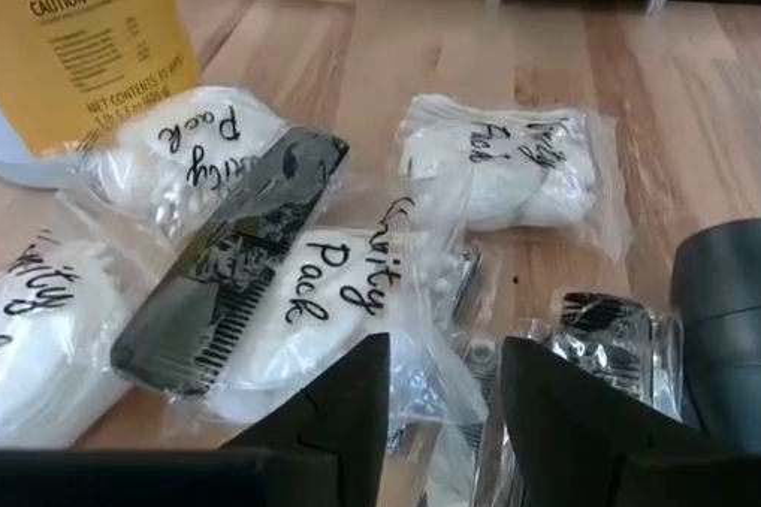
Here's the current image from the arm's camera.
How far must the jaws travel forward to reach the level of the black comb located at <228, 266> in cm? 4.2 centimetres.
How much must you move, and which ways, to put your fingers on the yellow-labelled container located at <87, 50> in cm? Left by 12.9 centimetres / up by 6.9 centimetres / forward by 10.4 centimetres.
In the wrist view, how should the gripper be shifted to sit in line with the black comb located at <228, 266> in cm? Left by 6.2 centimetres / up by 0.4 centimetres.
